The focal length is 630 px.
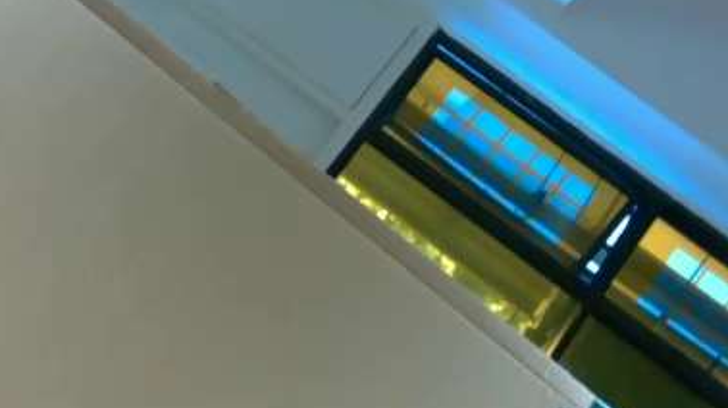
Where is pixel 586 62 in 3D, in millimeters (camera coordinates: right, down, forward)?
(803, -521, 2467)

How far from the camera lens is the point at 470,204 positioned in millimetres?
2638

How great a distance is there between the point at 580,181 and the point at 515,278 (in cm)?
48.3

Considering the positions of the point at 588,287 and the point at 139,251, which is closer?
the point at 139,251

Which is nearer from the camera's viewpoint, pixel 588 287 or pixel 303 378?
pixel 303 378

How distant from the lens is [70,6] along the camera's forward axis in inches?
31.59

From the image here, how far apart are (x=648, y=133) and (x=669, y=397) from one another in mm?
1040

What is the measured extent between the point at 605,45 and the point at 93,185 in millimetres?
2084

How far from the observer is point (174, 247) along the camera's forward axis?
2.561 feet

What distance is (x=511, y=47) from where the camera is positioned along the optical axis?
260.5cm

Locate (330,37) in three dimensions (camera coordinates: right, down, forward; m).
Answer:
(-0.151, -0.701, 2.651)

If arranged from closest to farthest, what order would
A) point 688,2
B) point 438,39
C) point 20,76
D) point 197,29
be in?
1. point 20,76
2. point 688,2
3. point 197,29
4. point 438,39

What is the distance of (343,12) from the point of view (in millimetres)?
2679

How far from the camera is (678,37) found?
2263 millimetres

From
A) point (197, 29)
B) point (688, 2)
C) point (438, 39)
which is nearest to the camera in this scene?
point (688, 2)

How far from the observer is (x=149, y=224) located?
0.777m

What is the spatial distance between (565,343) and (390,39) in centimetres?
142.4

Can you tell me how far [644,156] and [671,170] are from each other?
10.7cm

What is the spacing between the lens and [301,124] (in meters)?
2.574

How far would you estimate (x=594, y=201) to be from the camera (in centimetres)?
273.4

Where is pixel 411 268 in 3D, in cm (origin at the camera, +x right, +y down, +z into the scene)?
(5.9, 8.7, 85.8)

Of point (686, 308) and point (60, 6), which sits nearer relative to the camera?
point (60, 6)

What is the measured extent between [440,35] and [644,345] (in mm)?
1494
